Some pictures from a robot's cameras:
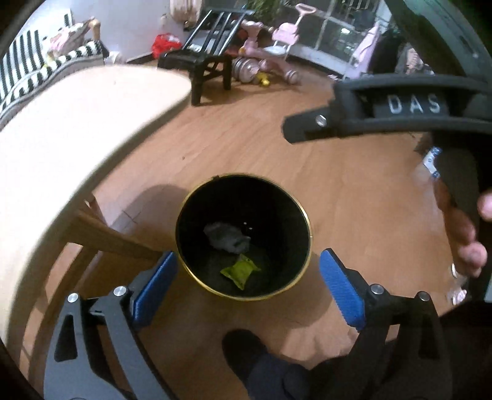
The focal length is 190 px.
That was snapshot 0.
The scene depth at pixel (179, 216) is 30.9 cm.
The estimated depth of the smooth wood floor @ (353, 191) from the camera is 81.1 cm.
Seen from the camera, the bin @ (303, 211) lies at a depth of 35.8 cm.
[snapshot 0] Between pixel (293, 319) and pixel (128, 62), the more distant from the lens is pixel (128, 62).
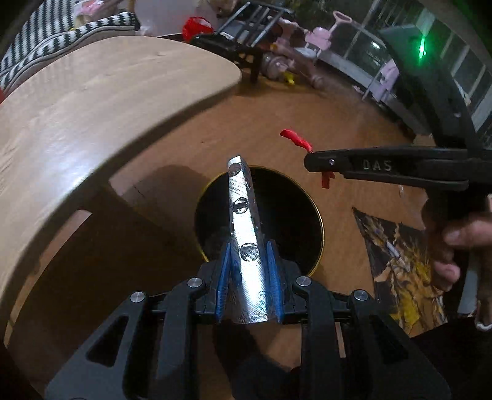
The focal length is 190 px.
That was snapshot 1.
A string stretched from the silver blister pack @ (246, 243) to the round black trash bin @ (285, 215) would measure 35.0 cm.
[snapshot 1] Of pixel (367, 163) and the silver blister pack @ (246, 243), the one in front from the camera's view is pixel (367, 163).
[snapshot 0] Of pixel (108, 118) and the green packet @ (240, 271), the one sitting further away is the green packet @ (240, 271).
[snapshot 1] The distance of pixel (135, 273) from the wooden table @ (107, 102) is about 46.5 cm.
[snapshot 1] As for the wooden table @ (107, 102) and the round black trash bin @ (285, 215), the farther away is the round black trash bin.
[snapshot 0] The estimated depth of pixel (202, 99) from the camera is 104.4 cm.
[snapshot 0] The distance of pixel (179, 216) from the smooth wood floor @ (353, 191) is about 81.0 cm.
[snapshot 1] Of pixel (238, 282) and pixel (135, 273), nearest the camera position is pixel (238, 282).
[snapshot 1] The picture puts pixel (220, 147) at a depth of 74.3 cm.
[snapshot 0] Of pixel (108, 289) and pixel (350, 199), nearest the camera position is pixel (108, 289).
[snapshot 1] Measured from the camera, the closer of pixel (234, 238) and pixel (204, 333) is pixel (234, 238).
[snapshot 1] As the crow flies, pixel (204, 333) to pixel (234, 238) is 45.6 cm.
